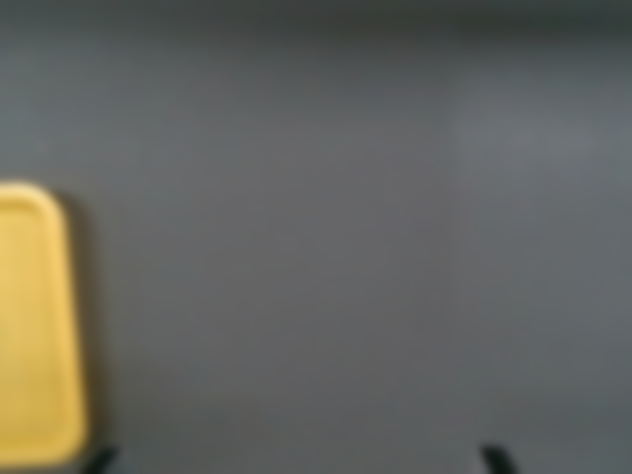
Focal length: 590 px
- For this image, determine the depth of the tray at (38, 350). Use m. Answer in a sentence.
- I'd estimate 0.566 m.
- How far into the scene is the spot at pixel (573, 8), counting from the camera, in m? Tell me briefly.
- Estimated at 0.560 m.
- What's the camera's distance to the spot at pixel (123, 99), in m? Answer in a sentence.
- The spot at pixel (123, 99) sits about 0.554 m away.
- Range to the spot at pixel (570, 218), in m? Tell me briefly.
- Estimated at 0.574 m.
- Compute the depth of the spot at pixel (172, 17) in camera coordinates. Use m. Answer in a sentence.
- I'd estimate 0.550 m.
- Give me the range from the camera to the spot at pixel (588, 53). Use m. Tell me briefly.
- Estimated at 0.564 m.
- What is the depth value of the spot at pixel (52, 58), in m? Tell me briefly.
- About 0.550 m from the camera.
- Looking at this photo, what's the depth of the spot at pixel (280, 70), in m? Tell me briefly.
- About 0.556 m.
